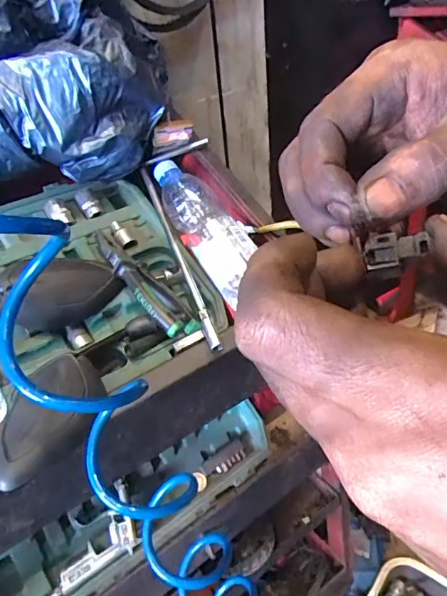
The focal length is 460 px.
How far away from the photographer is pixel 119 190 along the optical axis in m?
0.62

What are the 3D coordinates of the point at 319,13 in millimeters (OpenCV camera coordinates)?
(217, -643, 1035)

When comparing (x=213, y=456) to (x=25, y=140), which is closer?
(x=25, y=140)

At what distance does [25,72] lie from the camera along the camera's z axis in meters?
0.49

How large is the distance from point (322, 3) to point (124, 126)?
737mm

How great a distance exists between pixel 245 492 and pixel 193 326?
0.23 metres

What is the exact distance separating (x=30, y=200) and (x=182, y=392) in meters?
0.31

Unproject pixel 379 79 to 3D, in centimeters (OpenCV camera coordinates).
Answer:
(5.7, -8.0, 16.8)

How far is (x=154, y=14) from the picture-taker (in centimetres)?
66.7

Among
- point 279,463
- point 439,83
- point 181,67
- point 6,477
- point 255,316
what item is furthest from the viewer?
point 181,67

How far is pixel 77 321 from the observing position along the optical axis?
1.586 ft

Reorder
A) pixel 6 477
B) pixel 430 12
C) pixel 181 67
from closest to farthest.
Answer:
1. pixel 6 477
2. pixel 181 67
3. pixel 430 12

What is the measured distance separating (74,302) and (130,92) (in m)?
0.26

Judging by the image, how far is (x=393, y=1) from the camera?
95.9 centimetres

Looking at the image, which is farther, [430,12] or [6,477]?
[430,12]

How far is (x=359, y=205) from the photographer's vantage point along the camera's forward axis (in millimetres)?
153

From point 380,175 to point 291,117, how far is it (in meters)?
0.95

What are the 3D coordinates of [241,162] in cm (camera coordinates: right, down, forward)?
(3.7, -27.7, 93.9)

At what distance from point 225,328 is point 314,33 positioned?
34.90 inches

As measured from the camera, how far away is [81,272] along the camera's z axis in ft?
1.62

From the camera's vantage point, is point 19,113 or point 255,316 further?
point 19,113

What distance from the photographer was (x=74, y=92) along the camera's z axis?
497mm

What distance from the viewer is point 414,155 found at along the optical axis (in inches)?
5.95
